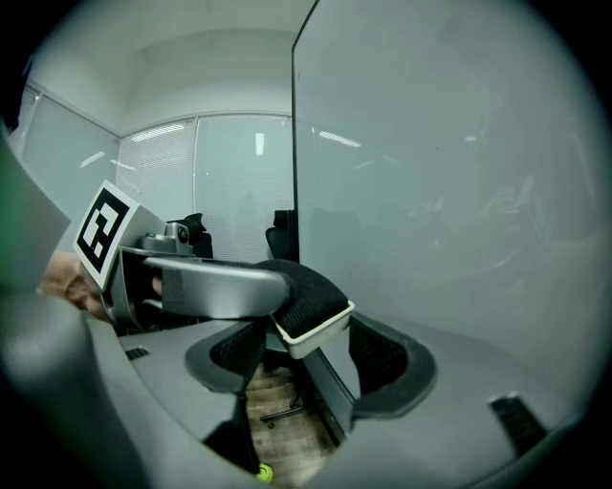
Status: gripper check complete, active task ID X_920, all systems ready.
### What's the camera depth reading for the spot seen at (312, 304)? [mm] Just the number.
96

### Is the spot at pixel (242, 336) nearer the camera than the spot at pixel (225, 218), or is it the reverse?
spot at pixel (242, 336)

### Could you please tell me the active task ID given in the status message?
The active task ID is X_920.

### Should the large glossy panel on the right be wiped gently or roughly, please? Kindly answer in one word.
Gently

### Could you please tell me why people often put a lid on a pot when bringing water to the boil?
A lid keeps the heat in, so the water boils sooner.

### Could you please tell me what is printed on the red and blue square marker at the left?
The square marker is actually black and white, with a blocky pattern printed on it.

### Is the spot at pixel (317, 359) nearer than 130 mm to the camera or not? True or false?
False.

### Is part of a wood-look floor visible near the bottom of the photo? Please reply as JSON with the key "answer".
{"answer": "yes"}

